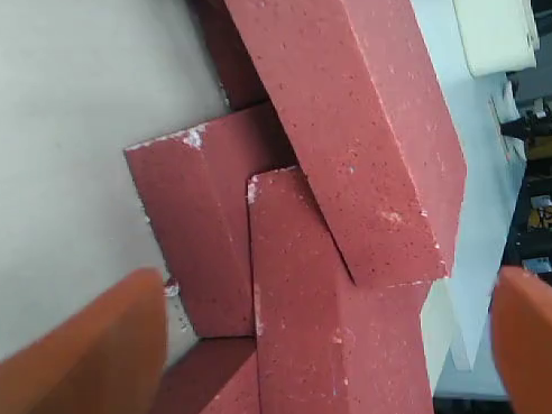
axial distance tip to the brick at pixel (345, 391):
10.0 cm
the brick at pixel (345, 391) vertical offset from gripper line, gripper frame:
down by 11.4 cm
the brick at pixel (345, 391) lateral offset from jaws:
right by 0.9 cm
